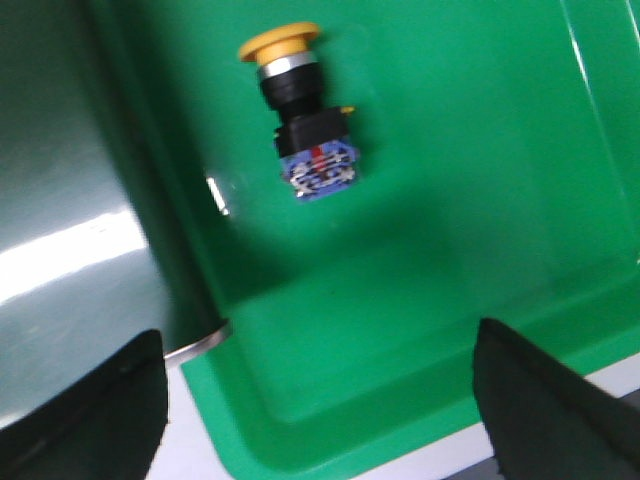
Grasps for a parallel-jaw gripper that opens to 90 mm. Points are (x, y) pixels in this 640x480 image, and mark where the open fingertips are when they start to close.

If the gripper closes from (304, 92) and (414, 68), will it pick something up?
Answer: No

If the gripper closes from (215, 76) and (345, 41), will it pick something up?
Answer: Yes

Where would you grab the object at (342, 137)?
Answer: [[248, 137], [367, 99]]

